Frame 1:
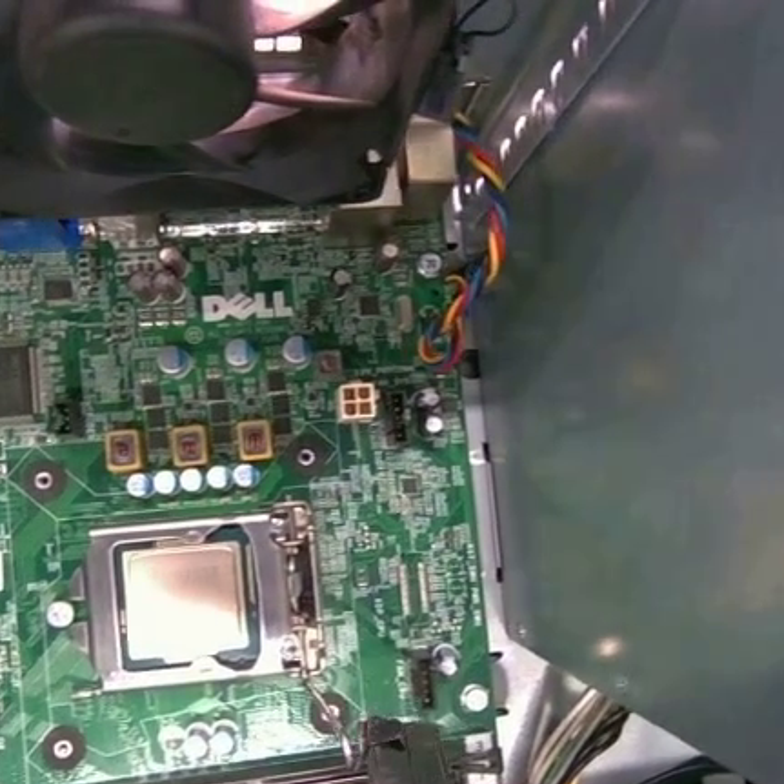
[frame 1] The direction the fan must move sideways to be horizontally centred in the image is right.
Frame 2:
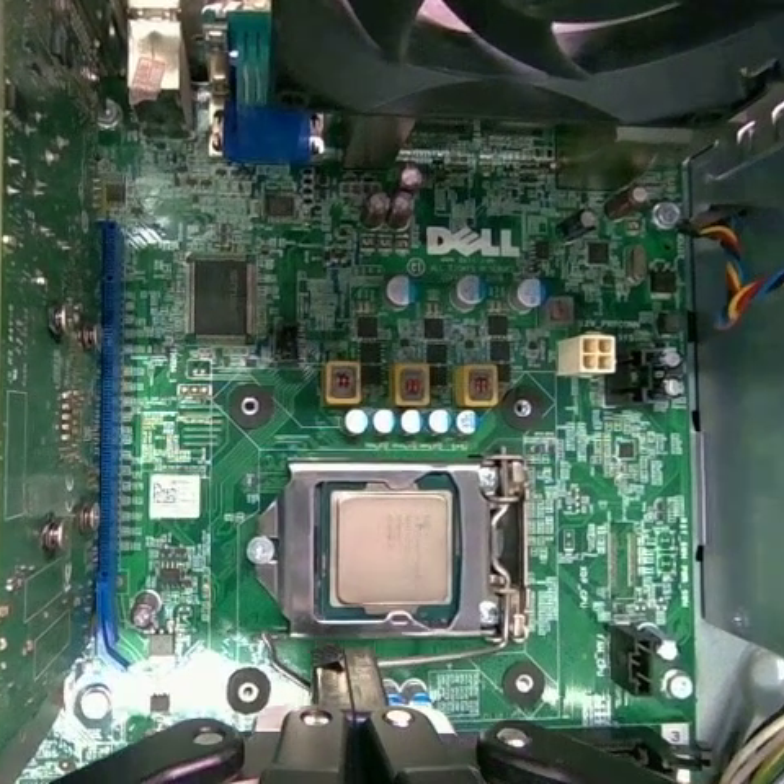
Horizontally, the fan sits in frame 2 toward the right.
